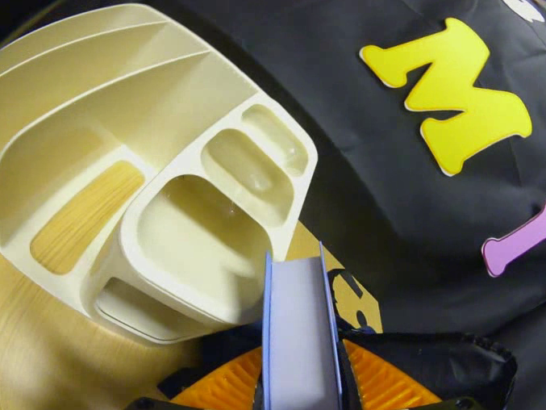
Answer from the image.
Out of the point at column 274, row 119 and the book near column 304, row 368, which is closer in? the book near column 304, row 368
Camera distance of the point at column 435, row 101? about 0.386 m
Tell me how far into the scene the point at column 410, row 177 sits, measured from the camera. about 0.469 m
Nearer to camera: the point at column 99, row 194, or the point at column 516, row 210? the point at column 99, row 194
Tell me which of the point at column 243, row 106 and the point at column 421, row 278 is more distant from the lens. the point at column 421, row 278
What distance is there between the point at column 274, row 119 and the book near column 304, row 368? about 0.240 m
Kindly provide the distance between the point at column 421, row 278 and the point at column 99, row 194. about 0.731 m
